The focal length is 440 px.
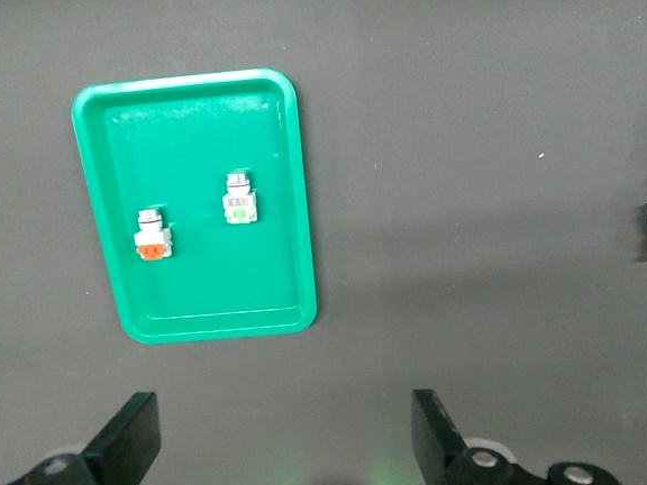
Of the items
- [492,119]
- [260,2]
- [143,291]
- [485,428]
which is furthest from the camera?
[485,428]

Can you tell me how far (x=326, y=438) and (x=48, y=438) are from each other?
0.429 metres

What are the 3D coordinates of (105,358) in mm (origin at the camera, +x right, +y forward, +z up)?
(-316, 615, -168)

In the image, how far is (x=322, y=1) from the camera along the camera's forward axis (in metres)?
0.501

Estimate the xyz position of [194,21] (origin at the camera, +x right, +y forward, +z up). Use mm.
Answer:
(-148, 503, 254)

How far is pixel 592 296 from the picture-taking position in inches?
23.71

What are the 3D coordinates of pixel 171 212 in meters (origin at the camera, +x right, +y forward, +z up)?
(-0.197, 0.561, 0.038)

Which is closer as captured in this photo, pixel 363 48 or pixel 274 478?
pixel 363 48

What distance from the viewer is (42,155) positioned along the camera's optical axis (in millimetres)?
538

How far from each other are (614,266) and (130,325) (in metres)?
0.656

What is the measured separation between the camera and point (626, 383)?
639 mm

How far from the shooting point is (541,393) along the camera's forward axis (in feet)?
2.103

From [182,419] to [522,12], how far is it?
0.705 m

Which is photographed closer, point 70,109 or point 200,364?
point 70,109

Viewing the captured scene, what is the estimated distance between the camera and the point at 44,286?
584 mm

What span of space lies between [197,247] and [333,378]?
0.886 ft

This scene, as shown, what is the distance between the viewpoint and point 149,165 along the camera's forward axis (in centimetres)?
54.4

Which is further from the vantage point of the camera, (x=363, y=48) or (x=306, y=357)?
(x=306, y=357)

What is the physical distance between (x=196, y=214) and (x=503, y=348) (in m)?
0.466

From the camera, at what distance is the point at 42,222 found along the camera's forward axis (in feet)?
1.841

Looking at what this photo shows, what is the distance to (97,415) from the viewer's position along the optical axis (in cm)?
64.1

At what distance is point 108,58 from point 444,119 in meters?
0.408

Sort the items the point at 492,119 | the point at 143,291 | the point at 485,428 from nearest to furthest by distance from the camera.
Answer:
1. the point at 492,119
2. the point at 143,291
3. the point at 485,428
